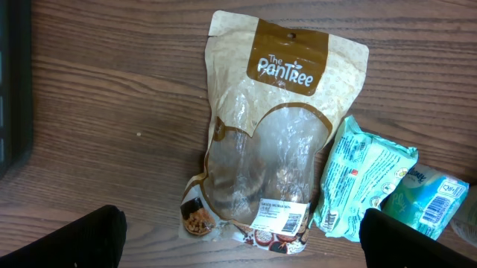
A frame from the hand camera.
left or right from the jaws to the white printed label located at (279, 218):
right
fingertip plane to the white printed label located at (279, 218) (m):
0.101
the teal packet located at (370, 162) forward distance from tips along the tool axis (m):
0.120
